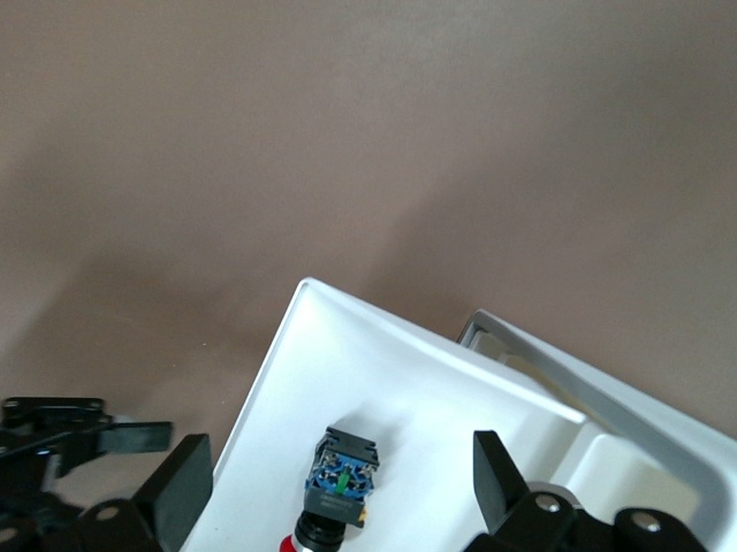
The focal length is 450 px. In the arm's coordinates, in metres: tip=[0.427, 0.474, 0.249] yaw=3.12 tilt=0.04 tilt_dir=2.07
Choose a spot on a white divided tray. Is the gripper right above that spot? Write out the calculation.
White divided tray: pixel (349, 367)
Going straight down, the gripper lands at: (347, 353)
Error right in the picture ~ 0.001 m
Error up in the picture ~ -0.009 m
Picture right, in the arm's axes = (cos(yaw), sin(yaw)) = (cos(3.12), sin(3.12)) = (-1.000, 0.022)
Picture up, in the arm's axes = (-sin(yaw), cos(yaw)) = (-0.022, -1.000)
Move = error right * picture right + error up * picture up = 0.001 * (-1.000, 0.022) + (-0.009) * (-0.022, -1.000) = (-0.001, 0.009) m
Target = tip + move = (0.427, 0.474) + (-0.001, 0.009) = (0.426, 0.483) m
Distance to move = sqrt((-0.001)**2 + 0.009**2) = 0.009 m
Lined up (within 0.02 m)? 0.009 < 0.02, so yes
